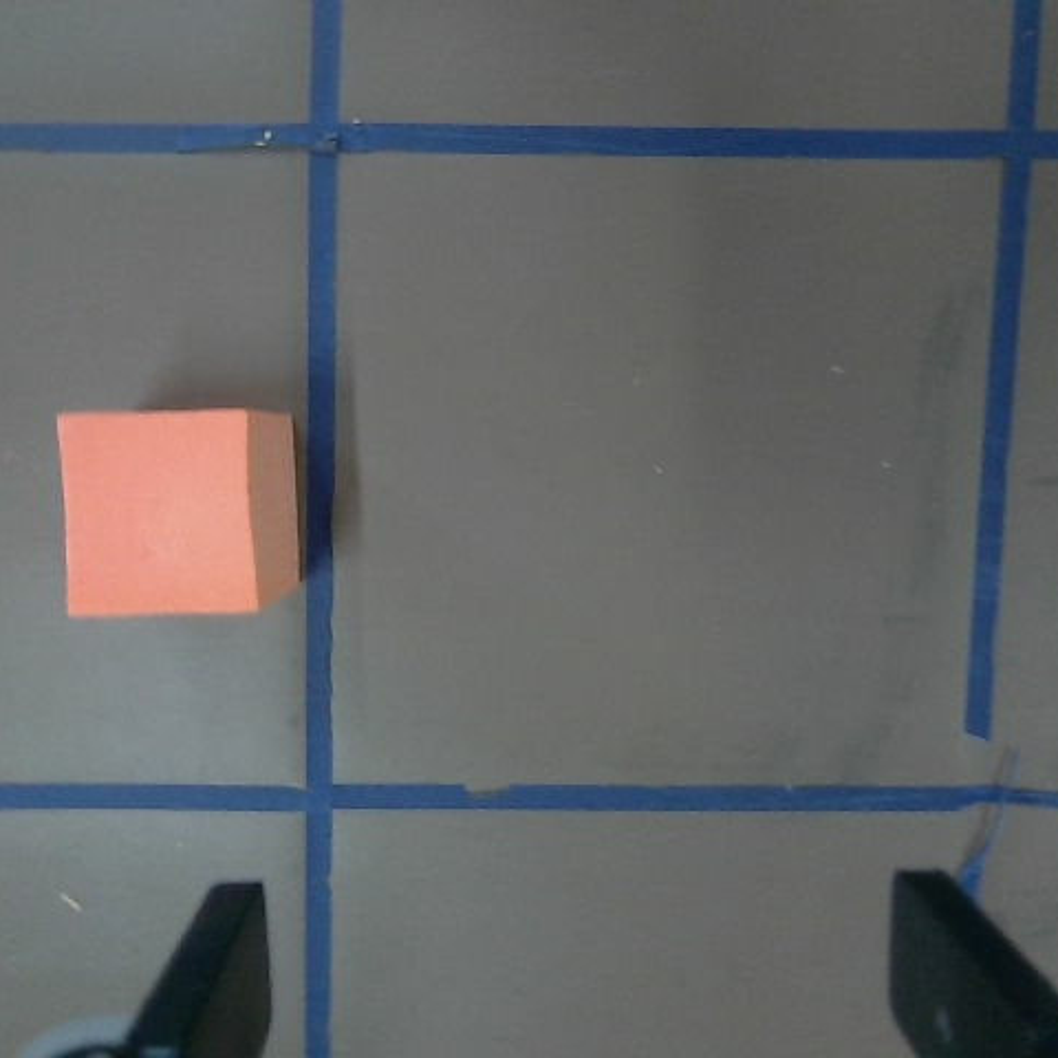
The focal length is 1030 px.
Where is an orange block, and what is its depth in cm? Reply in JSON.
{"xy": [179, 497], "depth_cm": 31.0}
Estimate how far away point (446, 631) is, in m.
0.376
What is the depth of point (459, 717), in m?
0.379
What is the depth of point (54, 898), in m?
0.386
